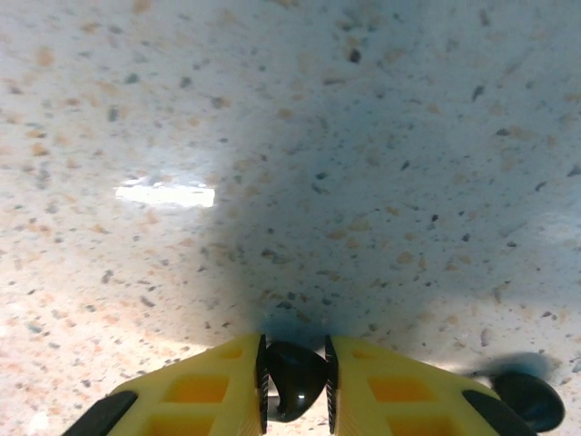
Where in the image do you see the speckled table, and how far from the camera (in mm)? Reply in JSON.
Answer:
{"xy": [272, 136], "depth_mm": 67}

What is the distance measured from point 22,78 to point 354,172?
0.065 metres

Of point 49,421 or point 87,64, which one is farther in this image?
point 49,421

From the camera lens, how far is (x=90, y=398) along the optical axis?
4.56 inches

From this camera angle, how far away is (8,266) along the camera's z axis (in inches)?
3.53

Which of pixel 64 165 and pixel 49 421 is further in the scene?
pixel 49 421

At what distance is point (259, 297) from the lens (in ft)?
0.286

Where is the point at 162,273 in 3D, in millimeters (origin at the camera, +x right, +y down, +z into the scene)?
(-31, 13, 86)

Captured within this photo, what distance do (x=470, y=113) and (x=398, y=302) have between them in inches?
1.76

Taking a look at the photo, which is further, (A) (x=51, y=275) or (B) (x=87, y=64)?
(A) (x=51, y=275)

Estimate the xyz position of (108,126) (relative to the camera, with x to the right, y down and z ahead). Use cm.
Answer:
(-3.6, -1.9, 6.9)

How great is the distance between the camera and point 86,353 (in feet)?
0.342

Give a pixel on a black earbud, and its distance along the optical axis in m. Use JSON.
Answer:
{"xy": [292, 386], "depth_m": 0.085}

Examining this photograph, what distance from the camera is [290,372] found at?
85 mm

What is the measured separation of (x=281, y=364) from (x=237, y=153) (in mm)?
51

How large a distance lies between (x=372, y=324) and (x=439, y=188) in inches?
1.52

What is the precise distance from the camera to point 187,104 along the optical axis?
0.065m

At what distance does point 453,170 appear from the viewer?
67mm

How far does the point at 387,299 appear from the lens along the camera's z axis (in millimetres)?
84
